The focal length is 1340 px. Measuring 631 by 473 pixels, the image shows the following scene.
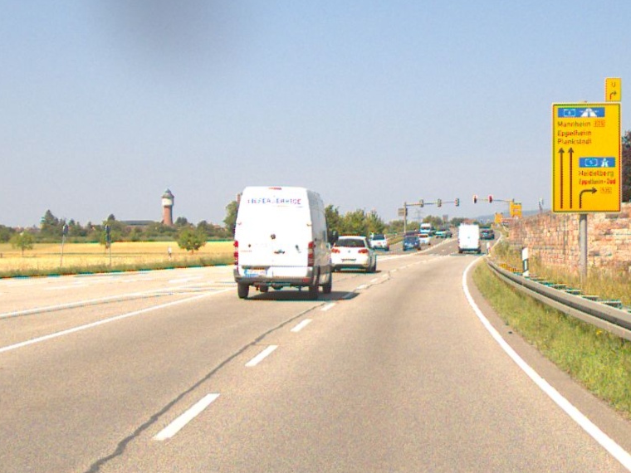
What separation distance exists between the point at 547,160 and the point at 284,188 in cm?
897

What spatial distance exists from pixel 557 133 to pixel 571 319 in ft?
55.4

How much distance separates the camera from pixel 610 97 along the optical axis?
36.6 meters

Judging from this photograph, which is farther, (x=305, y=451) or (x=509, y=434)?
(x=509, y=434)

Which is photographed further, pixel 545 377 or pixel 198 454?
pixel 545 377

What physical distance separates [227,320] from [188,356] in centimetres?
713

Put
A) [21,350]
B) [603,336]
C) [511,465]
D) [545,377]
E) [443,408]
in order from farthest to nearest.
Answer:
[21,350], [603,336], [545,377], [443,408], [511,465]

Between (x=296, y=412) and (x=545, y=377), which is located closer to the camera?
(x=296, y=412)

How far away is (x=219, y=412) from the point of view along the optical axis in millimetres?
11985

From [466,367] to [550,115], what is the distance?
21497 mm

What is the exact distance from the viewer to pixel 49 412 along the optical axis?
11936 mm

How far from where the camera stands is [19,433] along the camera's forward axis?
1068 centimetres

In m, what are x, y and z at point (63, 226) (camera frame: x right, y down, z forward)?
(-13.77, -0.50, 74.62)

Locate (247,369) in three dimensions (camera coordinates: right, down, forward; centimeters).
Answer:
(-79, 149, 1583)

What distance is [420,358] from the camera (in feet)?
57.3

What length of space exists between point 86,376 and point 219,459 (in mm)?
5761

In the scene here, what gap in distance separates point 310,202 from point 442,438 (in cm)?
2132

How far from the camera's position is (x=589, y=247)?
40577 mm

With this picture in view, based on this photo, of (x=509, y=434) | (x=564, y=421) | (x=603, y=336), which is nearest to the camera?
(x=509, y=434)

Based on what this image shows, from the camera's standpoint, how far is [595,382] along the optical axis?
1418cm

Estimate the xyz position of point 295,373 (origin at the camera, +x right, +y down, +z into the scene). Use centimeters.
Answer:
(-22, 149, 1533)

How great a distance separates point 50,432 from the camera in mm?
10698

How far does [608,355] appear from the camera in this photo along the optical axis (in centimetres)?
1542
